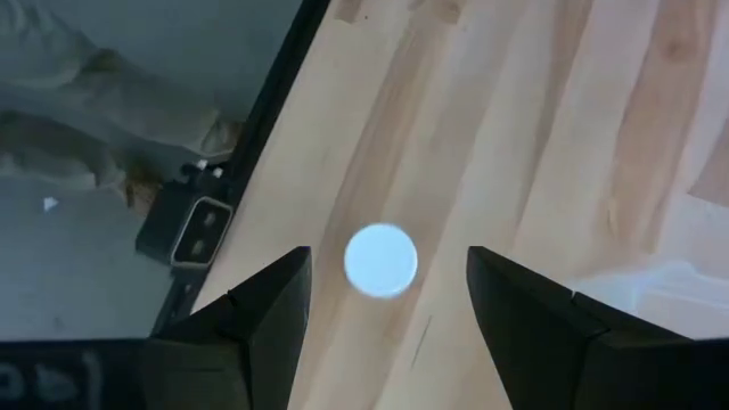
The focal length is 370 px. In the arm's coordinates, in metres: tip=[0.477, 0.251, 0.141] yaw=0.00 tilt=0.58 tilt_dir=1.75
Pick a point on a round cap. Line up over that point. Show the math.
Round cap: pixel (381, 254)
Going straight down, the gripper lands at: (400, 274)
Gap right in the picture ~ -0.010 m
Gap up in the picture ~ 0.010 m
Picture right, in the arm's axes = (cos(yaw), sin(yaw)) = (cos(0.00), sin(0.00)) = (1.000, 0.000)
Picture up, in the arm's axes = (-sin(yaw), cos(yaw)) = (0.000, 1.000)
Move = gap right * picture right + gap up * picture up = -0.010 * (1.000, 0.000) + 0.010 * (0.000, 1.000) = (-0.010, 0.010) m
New position = tip + move = (0.477, 0.251) + (-0.010, 0.010) = (0.467, 0.261) m
Distance to move = sqrt((-0.010)**2 + 0.010**2) = 0.014 m
Lined up before the move (within 0.02 m)? 0.014 < 0.02, so yes
